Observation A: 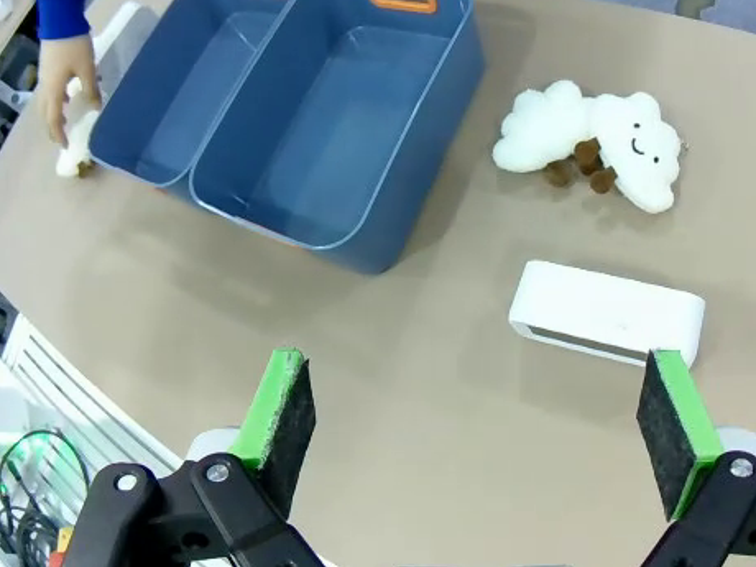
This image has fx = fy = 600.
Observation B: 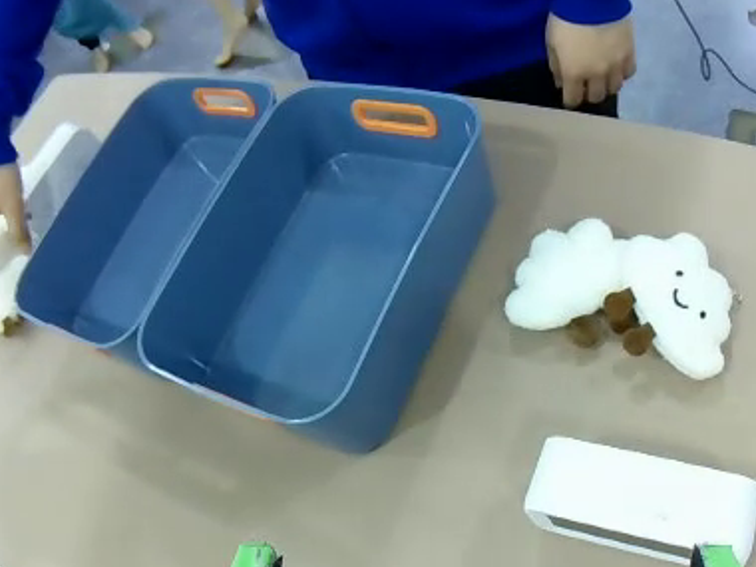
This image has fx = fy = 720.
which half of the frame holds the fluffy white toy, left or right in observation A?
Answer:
right
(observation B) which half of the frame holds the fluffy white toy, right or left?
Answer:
right
